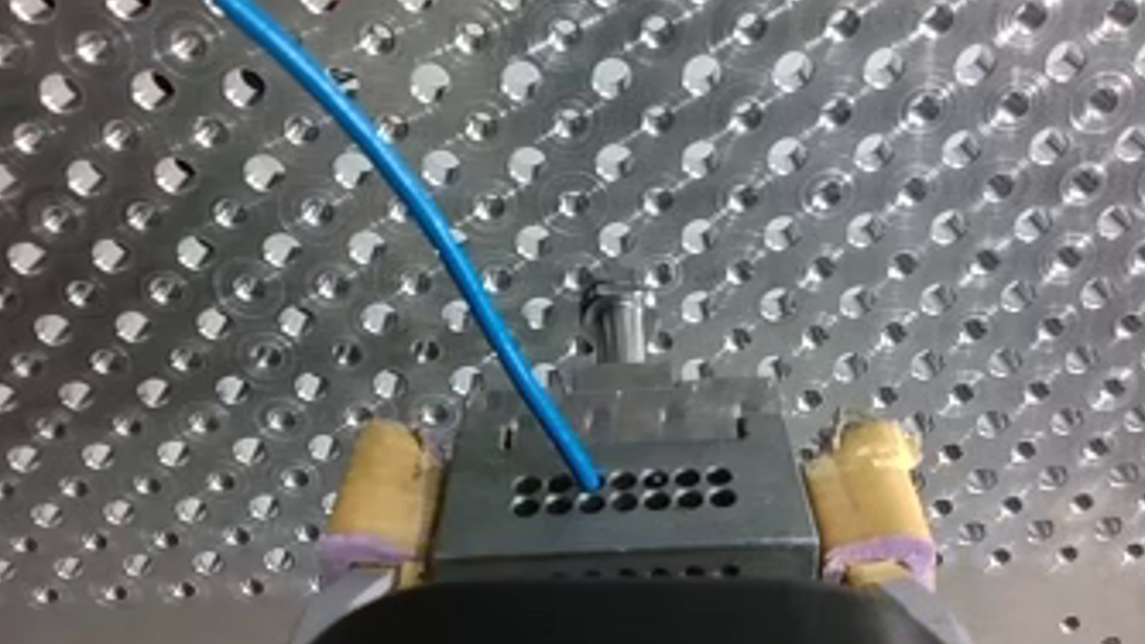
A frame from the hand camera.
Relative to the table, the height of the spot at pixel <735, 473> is 12.2 cm.
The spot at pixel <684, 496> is 12.5 cm above the table.
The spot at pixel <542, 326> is 0.0 cm above the table.
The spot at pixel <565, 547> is 13.1 cm above the table.
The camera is 22.0 cm above the table.
